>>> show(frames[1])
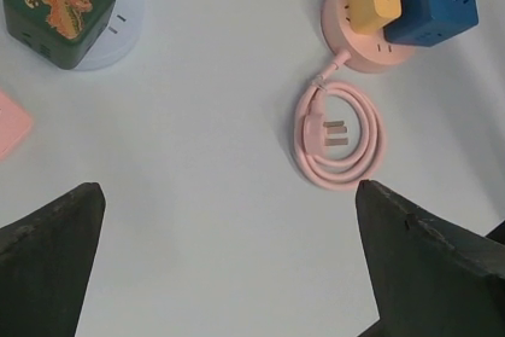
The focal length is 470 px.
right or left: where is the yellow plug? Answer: right
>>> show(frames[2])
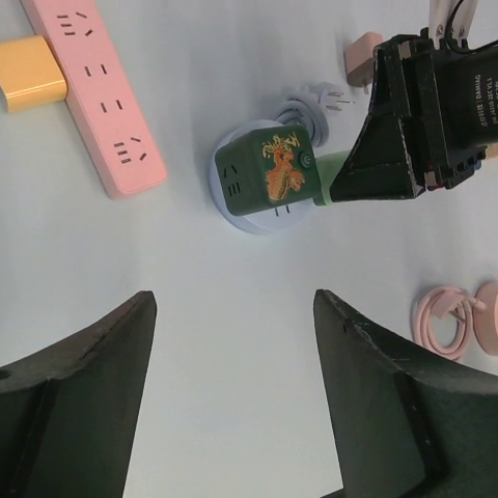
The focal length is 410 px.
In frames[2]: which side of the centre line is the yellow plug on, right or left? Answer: left
